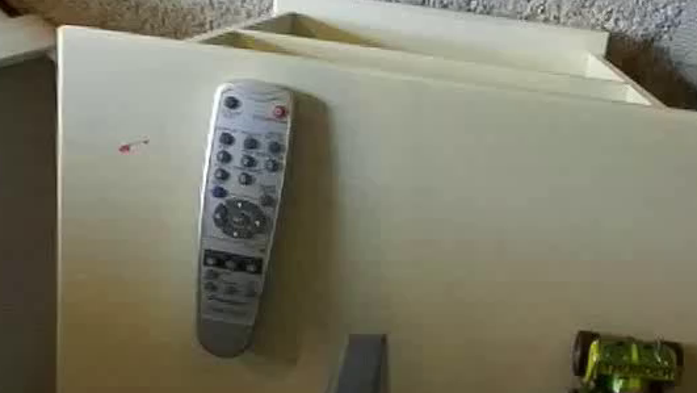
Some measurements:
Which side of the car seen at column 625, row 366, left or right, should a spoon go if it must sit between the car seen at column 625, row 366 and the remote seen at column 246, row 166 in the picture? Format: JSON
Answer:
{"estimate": "left"}
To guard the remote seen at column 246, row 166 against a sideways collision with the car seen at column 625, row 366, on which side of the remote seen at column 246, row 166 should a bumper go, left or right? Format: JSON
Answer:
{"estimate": "right"}
